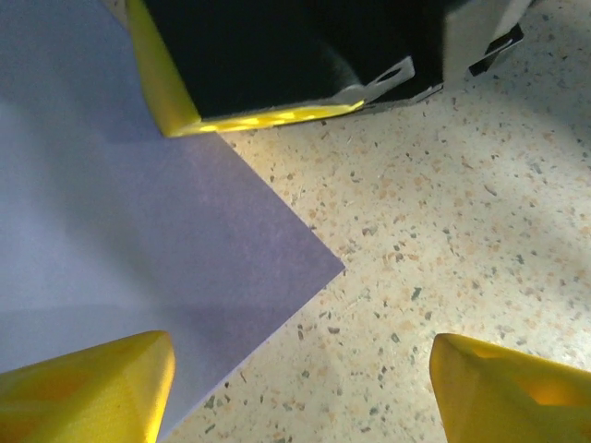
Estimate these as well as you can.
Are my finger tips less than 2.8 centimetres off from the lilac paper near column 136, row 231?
no

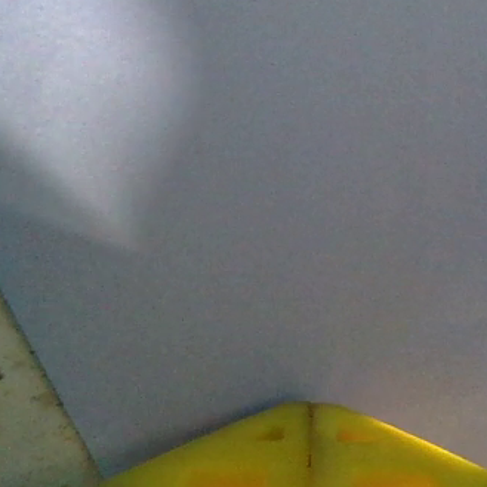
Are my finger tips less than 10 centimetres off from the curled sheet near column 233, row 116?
yes

